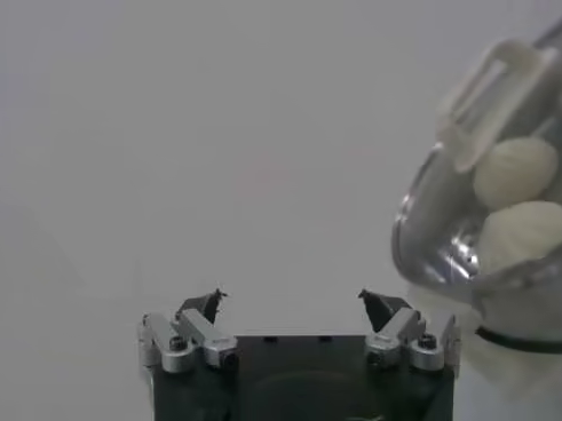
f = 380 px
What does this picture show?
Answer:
It shows a robot gripper over a pale surface, with a shiny metal container holding rounded whitish objects at the right.
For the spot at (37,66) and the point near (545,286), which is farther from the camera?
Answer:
The more distant is the spot at (37,66).
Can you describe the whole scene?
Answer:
A black gripper with two silver and black fingers sits at the bottom of the view, with its fingers apart. On the right, partly out of frame, is a shiny metal container with two rounded, whitish objects inside and a blurry white piece near its rim. The rest of the view is a plain, light grey surface.
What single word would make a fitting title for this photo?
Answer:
Gripper
